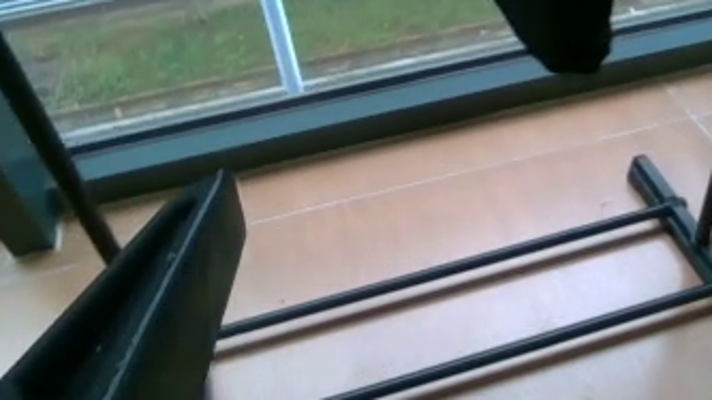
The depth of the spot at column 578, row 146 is 112.6 cm.
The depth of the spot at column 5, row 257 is 112.1 cm.
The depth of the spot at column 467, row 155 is 114.8 cm.
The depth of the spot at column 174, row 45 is 112.7 cm.
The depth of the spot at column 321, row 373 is 89.0 cm.
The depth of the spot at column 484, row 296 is 93.4 cm.
